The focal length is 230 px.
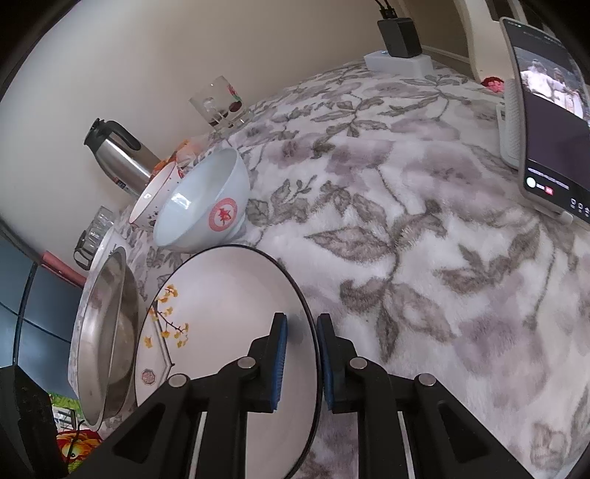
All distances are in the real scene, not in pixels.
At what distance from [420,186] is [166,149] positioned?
67.5 cm

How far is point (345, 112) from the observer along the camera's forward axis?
227mm

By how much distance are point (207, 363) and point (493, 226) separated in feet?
0.72

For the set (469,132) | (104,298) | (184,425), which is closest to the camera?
(184,425)

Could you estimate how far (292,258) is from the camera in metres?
0.16

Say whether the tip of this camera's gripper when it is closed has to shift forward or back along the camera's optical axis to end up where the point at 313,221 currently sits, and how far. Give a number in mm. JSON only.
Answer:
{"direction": "forward", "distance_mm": 37}

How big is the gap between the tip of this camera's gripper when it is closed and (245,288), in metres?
0.05

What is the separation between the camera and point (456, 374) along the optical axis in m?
0.08

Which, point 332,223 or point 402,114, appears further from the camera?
point 402,114

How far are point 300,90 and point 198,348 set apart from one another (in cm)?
44.4

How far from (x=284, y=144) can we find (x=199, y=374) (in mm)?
250

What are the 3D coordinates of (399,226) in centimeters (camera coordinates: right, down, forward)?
(6.2, -2.1, 13.1)

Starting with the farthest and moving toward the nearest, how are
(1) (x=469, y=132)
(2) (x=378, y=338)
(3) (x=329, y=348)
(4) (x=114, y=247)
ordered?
(4) (x=114, y=247) → (1) (x=469, y=132) → (2) (x=378, y=338) → (3) (x=329, y=348)

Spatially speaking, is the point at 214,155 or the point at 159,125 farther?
the point at 159,125

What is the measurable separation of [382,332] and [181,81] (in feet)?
2.10

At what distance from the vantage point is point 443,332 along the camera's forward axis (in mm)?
92

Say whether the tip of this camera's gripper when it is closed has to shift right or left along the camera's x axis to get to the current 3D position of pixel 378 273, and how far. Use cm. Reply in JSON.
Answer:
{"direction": "right", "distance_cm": 4.4}

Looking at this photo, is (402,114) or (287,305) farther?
(402,114)

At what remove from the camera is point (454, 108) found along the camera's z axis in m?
0.15

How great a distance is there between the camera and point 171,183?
25.2 cm

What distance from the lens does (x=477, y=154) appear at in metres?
0.12

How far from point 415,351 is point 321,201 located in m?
0.13

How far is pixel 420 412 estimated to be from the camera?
1.99 inches

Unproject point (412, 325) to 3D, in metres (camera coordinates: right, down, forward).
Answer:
(0.058, 0.033, 0.102)

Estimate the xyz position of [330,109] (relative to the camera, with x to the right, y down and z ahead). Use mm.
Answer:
(42, -195, 247)

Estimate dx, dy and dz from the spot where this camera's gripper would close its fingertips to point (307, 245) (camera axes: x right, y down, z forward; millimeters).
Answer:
(5, -46, 30)

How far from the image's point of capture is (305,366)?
0.10m
